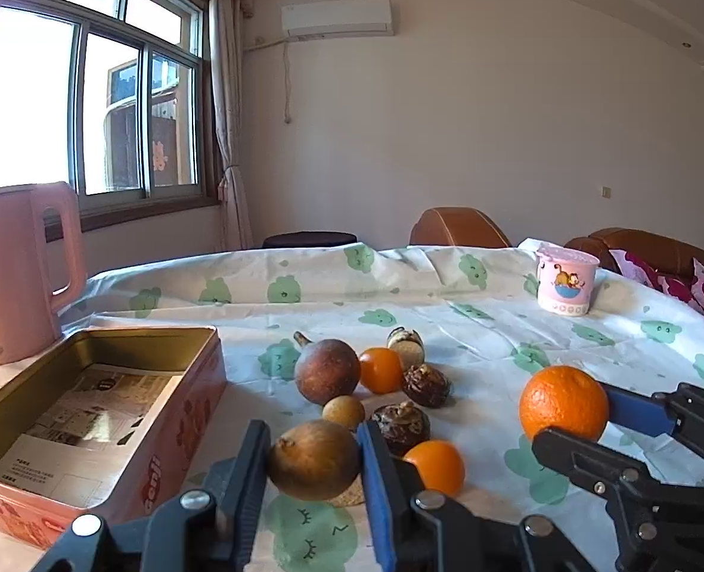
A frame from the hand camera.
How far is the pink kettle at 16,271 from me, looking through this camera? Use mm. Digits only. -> 294
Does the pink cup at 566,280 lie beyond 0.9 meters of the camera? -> No.
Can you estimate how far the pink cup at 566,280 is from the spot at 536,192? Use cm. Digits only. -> 239.7
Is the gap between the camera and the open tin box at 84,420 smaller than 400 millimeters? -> Yes.
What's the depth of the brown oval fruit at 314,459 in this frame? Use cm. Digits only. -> 9.4
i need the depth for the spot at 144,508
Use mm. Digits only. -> 122
